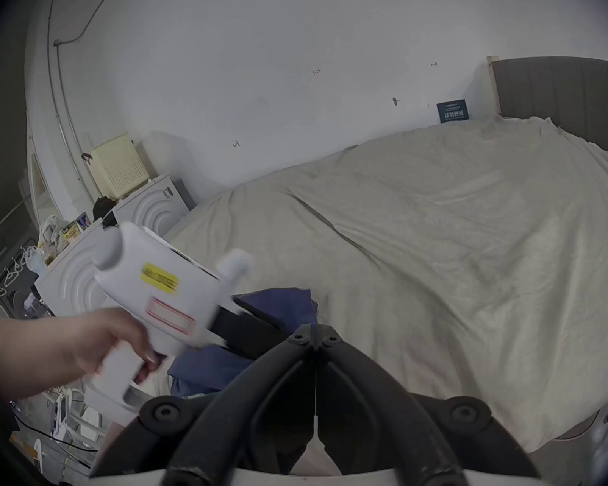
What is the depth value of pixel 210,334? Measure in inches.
Estimated at 7.0 in.

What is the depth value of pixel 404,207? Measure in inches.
Estimated at 15.8 in.

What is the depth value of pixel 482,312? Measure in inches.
Estimated at 7.3 in.

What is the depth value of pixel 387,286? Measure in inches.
Estimated at 11.2 in.

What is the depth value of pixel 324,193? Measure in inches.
Estimated at 23.9 in.

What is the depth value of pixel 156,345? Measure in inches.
Estimated at 6.3 in.

